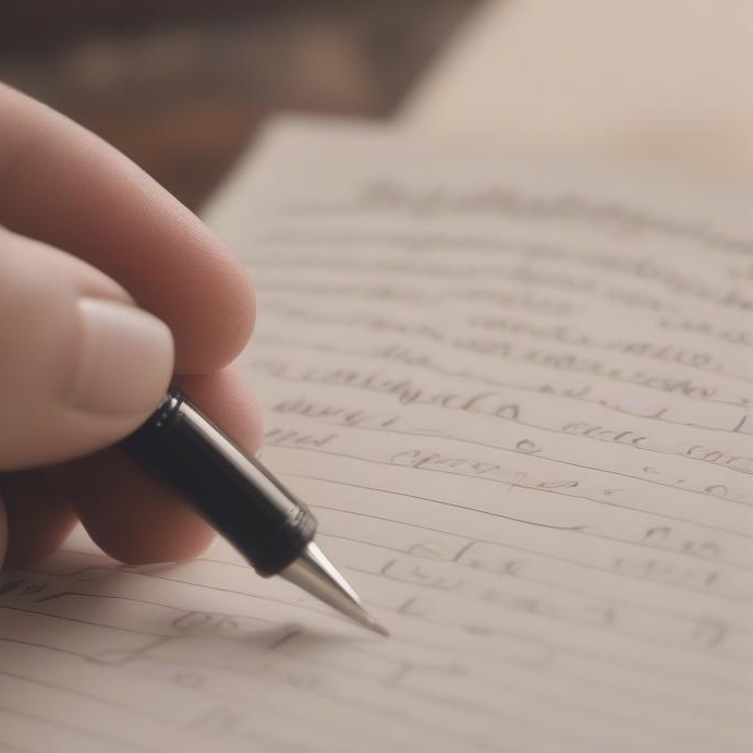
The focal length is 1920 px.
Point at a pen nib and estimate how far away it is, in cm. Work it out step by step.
Pixel: (329, 586)
Edges: (296, 559), (387, 635)
Apparent size = √((387 - 296)² + (635 - 559)²) = 119 px
Real size ≈ 1.5 cm
Depth = focal length × real size / apparent size = 1920 × 1.5 / 119 = 24.2 cm
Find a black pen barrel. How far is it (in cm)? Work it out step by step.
Pixel: (223, 485)
Edges: (149, 418), (299, 554)
Apparent size = √((299 - 149)² + (554 - 418)²) = 202 px
Real size ≈ 2.6 cm
Depth = focal length × real size / apparent size = 1920 × 2.6 / 202 = 24.7 cm
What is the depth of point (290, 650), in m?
0.24
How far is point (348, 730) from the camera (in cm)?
22.8
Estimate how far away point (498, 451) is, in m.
0.27
